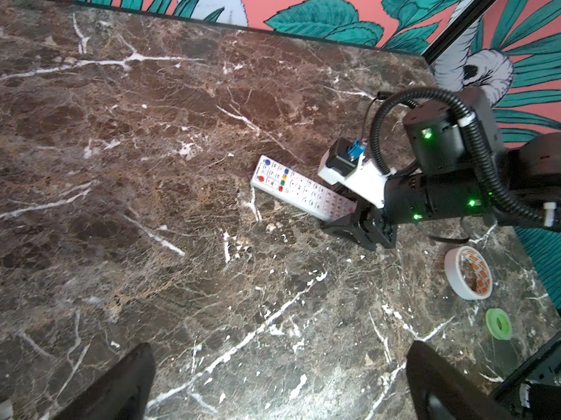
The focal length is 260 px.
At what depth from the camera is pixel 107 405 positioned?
70 millimetres

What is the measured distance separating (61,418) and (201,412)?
266 millimetres

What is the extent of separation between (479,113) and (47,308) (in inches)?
17.53

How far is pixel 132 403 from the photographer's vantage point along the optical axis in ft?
0.270

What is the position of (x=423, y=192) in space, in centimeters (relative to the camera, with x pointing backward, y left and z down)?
(-30.2, -16.7, -1.9)

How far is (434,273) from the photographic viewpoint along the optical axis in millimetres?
476

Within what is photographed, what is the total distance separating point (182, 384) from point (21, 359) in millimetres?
149

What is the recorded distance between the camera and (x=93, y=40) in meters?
0.372

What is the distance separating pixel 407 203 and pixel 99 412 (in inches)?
12.79

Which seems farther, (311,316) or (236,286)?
(311,316)

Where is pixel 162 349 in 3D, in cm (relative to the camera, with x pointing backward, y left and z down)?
(-28.2, 12.9, 14.3)

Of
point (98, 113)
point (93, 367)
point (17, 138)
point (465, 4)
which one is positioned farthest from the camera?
point (465, 4)

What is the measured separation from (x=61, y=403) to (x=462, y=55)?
104.2 cm

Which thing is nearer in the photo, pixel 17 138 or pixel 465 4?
pixel 17 138

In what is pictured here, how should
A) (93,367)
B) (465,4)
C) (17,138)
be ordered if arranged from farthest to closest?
(465,4)
(17,138)
(93,367)

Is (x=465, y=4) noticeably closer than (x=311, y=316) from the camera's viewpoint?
No

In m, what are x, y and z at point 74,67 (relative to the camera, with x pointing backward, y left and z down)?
(-0.349, 0.282, -0.183)

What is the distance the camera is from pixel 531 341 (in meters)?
0.509

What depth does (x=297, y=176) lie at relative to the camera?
0.407 meters

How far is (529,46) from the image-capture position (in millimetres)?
608

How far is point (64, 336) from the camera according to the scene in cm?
25.5

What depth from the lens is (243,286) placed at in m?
0.338

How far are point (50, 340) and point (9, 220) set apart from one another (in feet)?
0.414
